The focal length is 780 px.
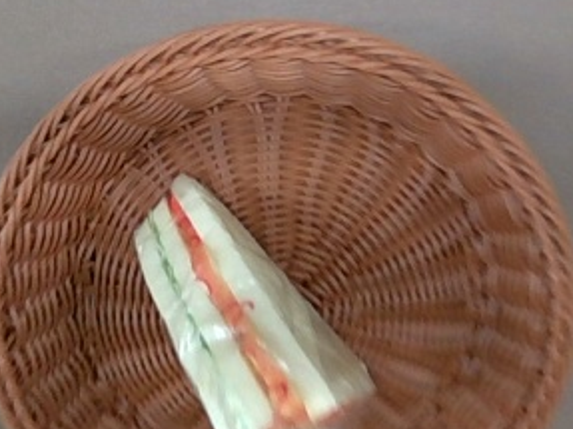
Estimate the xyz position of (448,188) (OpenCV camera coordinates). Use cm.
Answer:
(8.4, -1.3, 40.1)

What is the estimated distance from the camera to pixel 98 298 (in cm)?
41.8

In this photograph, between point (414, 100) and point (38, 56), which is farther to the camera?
point (38, 56)

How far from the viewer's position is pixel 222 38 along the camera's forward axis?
0.340 metres

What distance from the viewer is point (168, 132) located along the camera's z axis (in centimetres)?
39.2

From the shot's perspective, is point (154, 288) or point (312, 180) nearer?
point (154, 288)

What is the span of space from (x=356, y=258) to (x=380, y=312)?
33 millimetres

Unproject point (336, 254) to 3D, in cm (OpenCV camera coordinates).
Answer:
(2.6, 2.1, 40.8)

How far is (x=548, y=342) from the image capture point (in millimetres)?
379

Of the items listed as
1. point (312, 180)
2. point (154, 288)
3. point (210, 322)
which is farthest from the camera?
point (312, 180)

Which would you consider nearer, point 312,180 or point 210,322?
point 210,322

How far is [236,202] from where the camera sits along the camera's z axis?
1.313 feet

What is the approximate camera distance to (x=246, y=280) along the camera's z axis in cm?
34.2

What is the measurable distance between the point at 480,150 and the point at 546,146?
61mm

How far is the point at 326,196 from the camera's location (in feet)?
1.313

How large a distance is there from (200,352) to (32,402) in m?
0.117

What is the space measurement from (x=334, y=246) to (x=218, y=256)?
0.257 feet

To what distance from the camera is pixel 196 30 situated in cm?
34.0

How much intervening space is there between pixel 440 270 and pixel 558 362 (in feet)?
0.248

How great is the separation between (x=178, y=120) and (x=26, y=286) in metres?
0.112

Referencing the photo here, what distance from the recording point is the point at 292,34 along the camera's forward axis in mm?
340

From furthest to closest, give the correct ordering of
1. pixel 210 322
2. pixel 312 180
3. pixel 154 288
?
pixel 312 180 > pixel 154 288 > pixel 210 322

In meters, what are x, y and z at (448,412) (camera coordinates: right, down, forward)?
(0.090, 0.110, 0.425)
